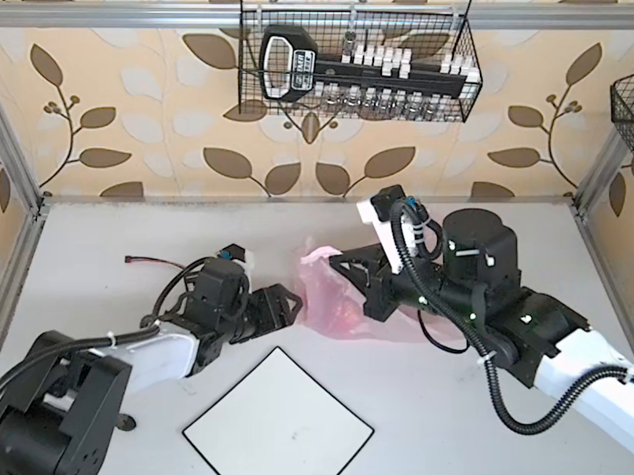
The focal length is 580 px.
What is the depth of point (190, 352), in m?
0.686
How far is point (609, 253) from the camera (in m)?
1.203
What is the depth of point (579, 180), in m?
1.223
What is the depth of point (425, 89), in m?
0.871
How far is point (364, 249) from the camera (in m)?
0.696
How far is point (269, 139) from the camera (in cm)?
114.6
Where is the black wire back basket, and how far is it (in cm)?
(316, 53), 84.0 cm
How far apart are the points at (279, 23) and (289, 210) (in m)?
0.418
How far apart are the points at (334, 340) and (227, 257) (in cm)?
25.1
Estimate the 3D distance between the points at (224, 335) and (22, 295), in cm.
52.6
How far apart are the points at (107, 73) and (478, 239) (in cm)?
75.9
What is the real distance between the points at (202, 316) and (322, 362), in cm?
29.9
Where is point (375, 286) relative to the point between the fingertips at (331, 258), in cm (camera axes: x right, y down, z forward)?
3.8, 3.0, -9.6
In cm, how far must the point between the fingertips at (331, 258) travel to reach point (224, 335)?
17.3
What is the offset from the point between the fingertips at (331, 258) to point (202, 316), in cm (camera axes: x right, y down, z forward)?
-16.8, 7.6, 3.3
